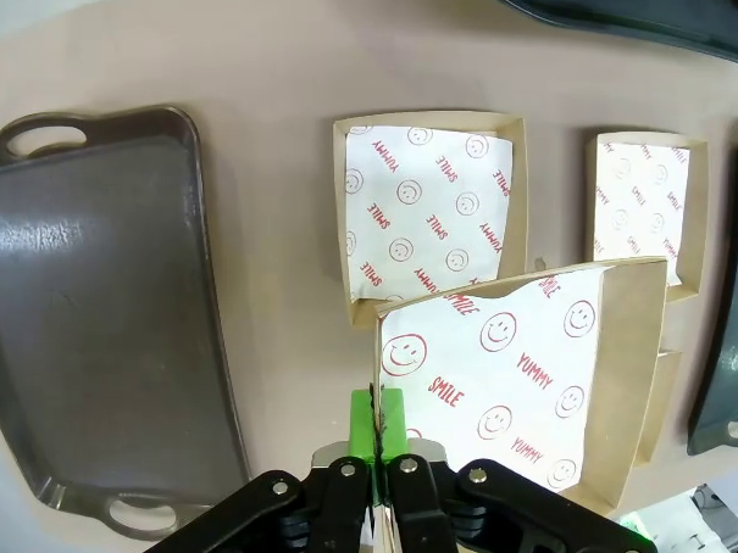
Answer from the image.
In this picture, how far from the camera is the spot at pixel (288, 124)? Answer in cm. Just the number.
29.7
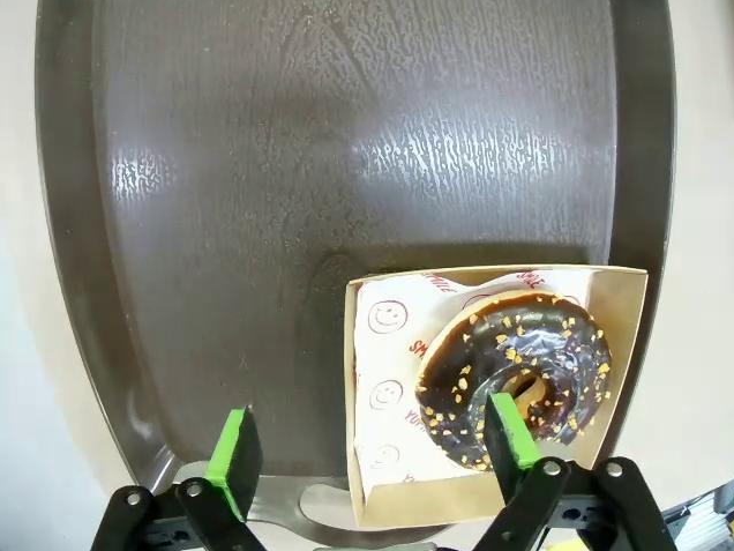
In this picture, how far from the camera is the paper-lined cardboard box seen at (616, 311)? Answer in cm. Just the number.
16.8
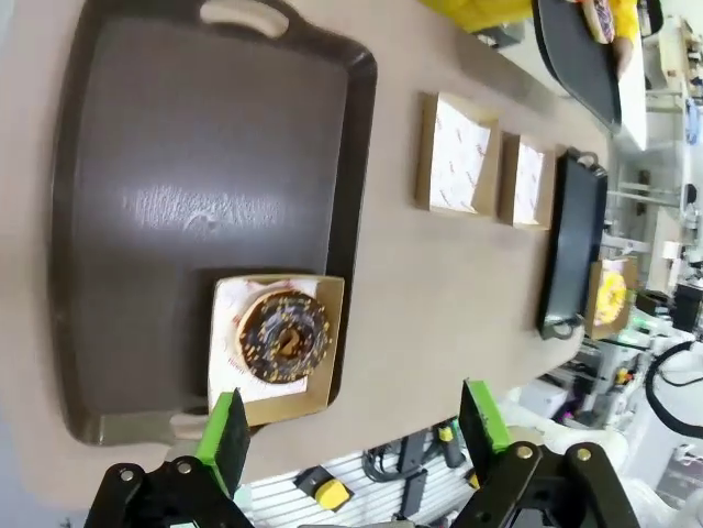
In this picture, how far from the camera is the chocolate sprinkled donut seen at (282, 337)? Answer in cm. Just the number.
36.2
